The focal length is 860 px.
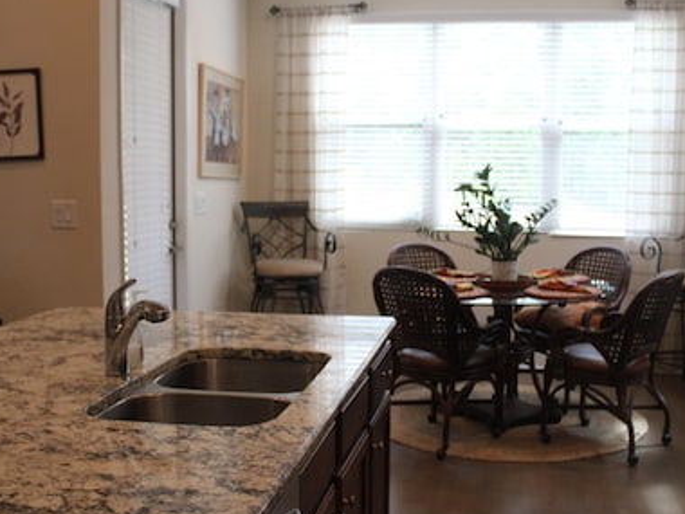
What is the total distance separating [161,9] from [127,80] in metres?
0.64

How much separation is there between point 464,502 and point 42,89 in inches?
102

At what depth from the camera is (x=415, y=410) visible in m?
4.81

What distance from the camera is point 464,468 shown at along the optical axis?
3912 mm

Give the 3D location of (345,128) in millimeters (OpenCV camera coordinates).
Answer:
(19, -901, 6060)

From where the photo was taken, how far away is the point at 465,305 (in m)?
4.08

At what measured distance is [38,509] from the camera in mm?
1176

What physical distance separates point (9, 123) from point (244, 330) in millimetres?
2083

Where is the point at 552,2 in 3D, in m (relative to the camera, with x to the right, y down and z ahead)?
(1.42, -1.72, 5.81)

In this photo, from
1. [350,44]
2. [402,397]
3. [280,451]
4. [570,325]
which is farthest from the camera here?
[350,44]

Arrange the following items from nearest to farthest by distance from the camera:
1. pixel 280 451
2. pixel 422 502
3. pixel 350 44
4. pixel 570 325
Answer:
pixel 280 451 < pixel 422 502 < pixel 570 325 < pixel 350 44

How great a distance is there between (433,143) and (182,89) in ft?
6.16

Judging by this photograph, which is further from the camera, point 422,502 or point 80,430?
point 422,502

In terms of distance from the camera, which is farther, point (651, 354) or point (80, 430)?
point (651, 354)

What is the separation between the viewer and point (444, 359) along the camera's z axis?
407cm

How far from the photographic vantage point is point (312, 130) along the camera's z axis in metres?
6.02

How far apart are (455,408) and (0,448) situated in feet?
10.9

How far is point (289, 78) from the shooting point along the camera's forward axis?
6039 millimetres

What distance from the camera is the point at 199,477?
1.30 metres

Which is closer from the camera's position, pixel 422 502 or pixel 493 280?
pixel 422 502

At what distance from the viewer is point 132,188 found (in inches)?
175

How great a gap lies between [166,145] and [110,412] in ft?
10.9

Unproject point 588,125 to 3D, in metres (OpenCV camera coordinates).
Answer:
(1.68, -0.90, 5.87)
